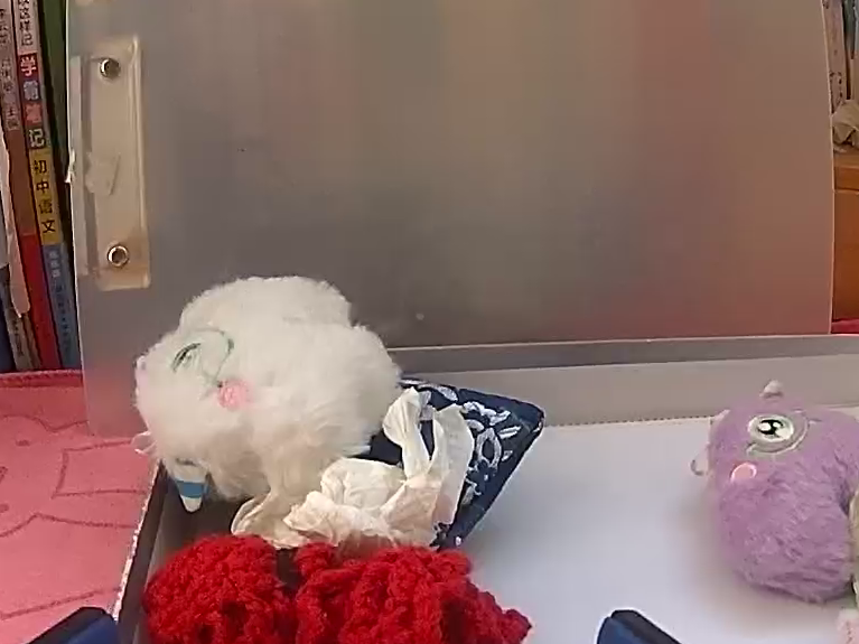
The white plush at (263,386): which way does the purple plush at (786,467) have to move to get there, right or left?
left

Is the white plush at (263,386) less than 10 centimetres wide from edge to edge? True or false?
true

